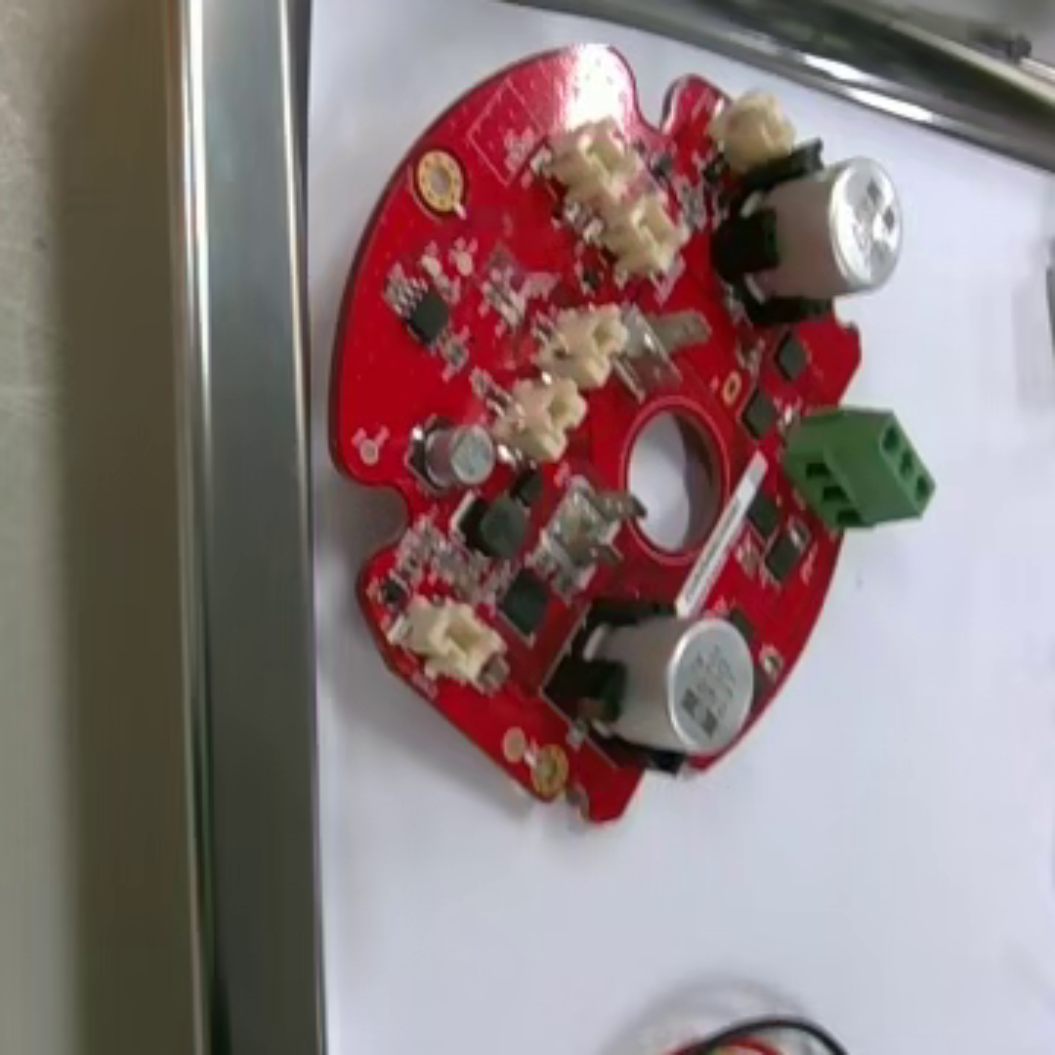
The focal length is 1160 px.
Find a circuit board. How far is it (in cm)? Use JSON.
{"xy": [467, 271], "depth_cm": 12.7}
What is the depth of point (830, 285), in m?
0.14
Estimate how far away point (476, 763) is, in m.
0.15
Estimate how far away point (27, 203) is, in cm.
12.1
